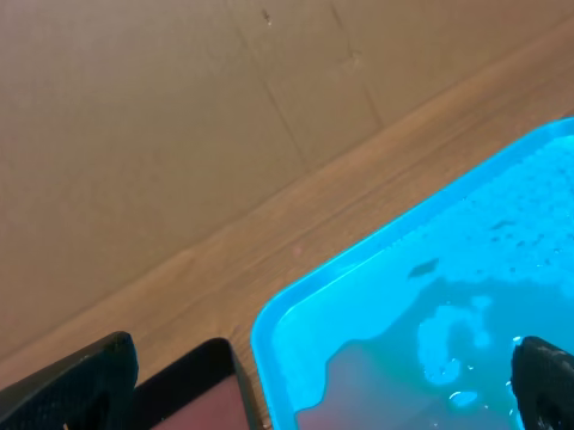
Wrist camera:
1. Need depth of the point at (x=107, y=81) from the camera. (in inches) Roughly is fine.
About 21 inches
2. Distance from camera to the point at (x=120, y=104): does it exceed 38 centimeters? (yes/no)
Yes
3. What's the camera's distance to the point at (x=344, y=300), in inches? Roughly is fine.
About 14 inches
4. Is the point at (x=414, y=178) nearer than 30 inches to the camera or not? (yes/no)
Yes
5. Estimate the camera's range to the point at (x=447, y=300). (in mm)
About 296 millimeters
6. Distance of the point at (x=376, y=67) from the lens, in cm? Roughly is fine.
About 61 centimeters
